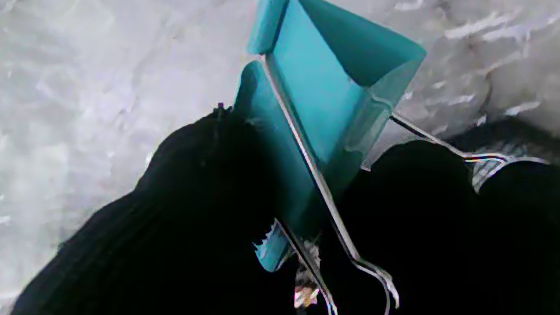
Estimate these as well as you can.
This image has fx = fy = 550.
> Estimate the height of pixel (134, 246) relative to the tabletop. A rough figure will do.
74 mm.
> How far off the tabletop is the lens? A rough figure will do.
88 mm.
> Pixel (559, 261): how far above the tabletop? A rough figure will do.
74 mm.
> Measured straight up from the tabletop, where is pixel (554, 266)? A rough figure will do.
75 mm.
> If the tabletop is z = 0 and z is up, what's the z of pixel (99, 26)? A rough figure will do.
0 mm.
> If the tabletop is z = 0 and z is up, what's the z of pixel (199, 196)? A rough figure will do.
65 mm.
